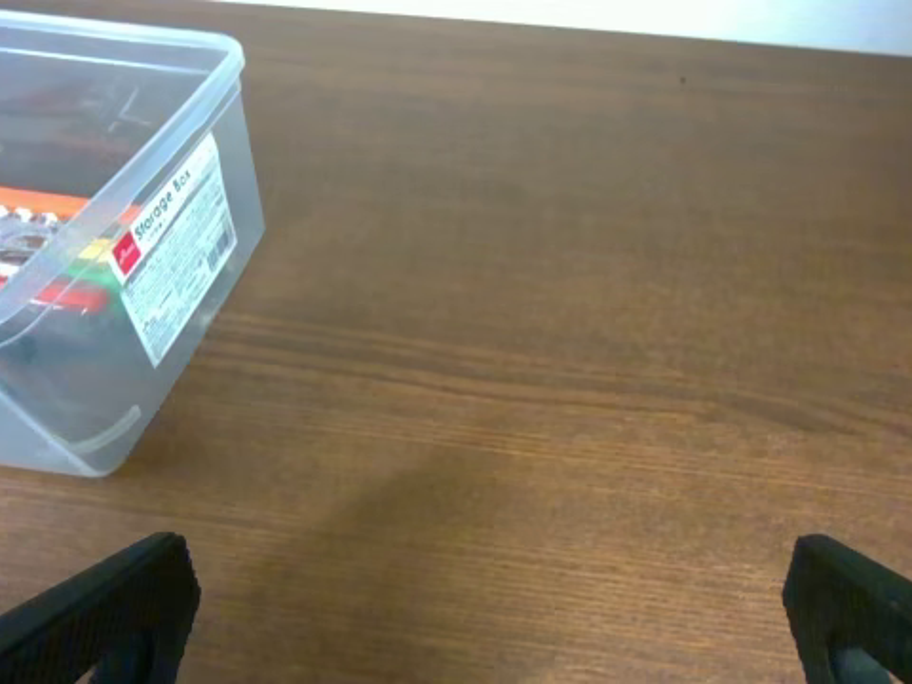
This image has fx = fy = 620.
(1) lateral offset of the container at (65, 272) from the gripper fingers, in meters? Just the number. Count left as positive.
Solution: 0.127
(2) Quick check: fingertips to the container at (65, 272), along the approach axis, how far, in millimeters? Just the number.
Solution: 101
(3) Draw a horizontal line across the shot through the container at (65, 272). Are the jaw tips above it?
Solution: no
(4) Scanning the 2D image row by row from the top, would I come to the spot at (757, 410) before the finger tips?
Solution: yes
